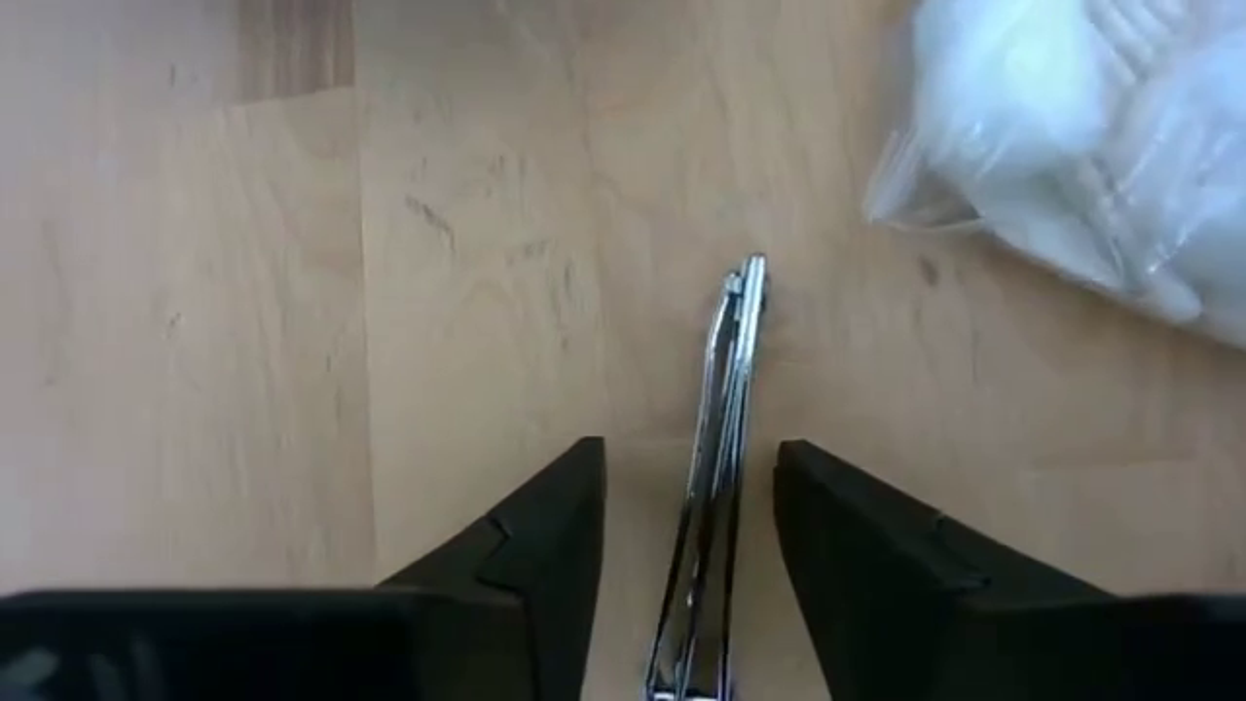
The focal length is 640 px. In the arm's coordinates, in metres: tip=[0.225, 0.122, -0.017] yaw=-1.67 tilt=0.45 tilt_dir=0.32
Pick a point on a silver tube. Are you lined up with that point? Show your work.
Silver tube: at (715, 468)
Where the gripper would land: (686, 462)
Offset right in the image ≈ 0.005 m
Offset up in the image ≈ -0.001 m
Image right, in the arm's axes = (cos(yaw), sin(yaw)) = (cos(-1.67), sin(-1.67)) = (-0.099, -0.995)
Image up, in the arm's axes = (-sin(yaw), cos(yaw)) = (0.995, -0.099)
Move = offset right × image right + offset up × image up = 0.005 × (-0.099, -0.995) + (-0.001) × (0.995, -0.099) = (-0.001, -0.005) m
New position = tip + move = (0.225, 0.122) + (-0.001, -0.005) = (0.224, 0.117) m
Length of the move = √((-0.001)² + (-0.005)²) = 0.005 m
Lined up (within 0.02 m)? 0.005 < 0.02, so yes
